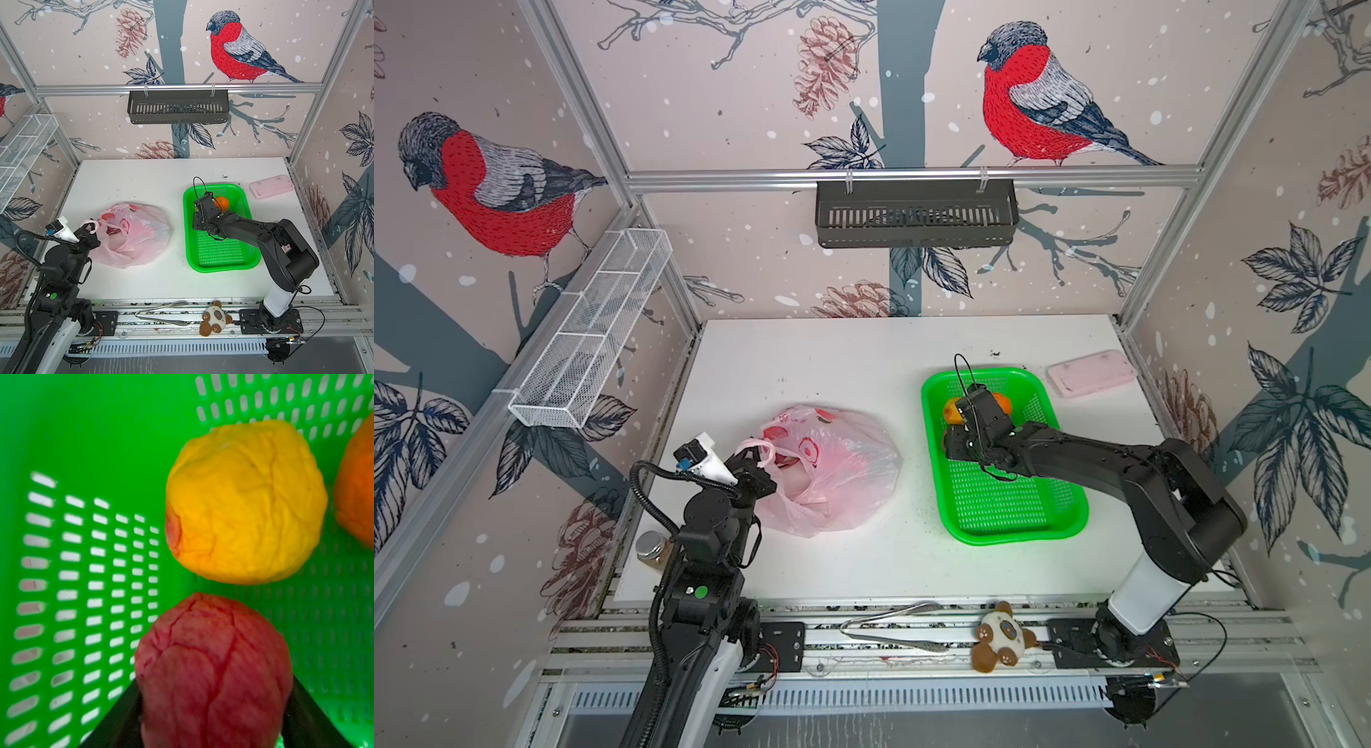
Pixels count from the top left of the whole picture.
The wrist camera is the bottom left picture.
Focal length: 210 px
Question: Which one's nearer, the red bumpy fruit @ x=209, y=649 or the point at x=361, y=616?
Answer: The red bumpy fruit @ x=209, y=649.

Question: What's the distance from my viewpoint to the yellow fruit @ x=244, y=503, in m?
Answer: 0.066 meters, roughly.

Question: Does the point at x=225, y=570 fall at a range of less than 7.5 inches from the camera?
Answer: Yes

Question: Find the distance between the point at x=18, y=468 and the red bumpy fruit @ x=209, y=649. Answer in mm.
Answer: Somewhere around 86 millimeters.

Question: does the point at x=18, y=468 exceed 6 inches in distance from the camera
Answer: No

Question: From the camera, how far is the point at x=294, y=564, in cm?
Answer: I'd say 7.6 centimeters.

